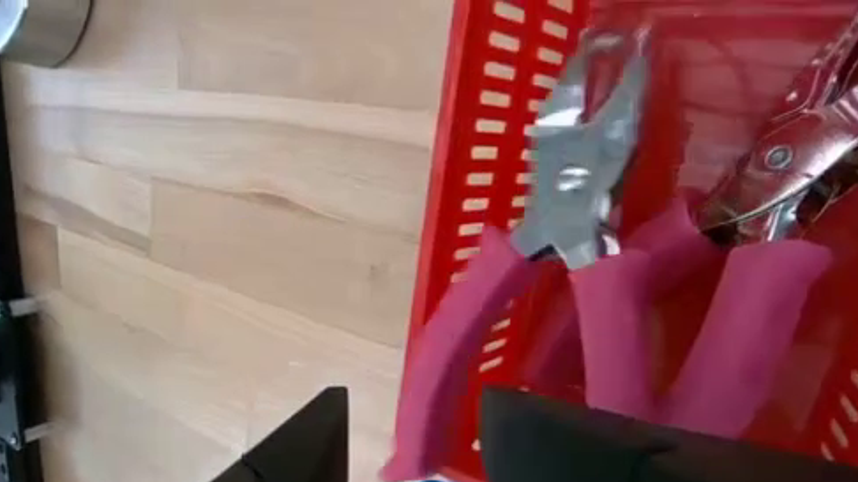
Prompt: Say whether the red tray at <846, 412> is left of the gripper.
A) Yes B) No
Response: B

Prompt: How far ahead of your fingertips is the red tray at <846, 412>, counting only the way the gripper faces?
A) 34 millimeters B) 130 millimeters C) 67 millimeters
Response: A

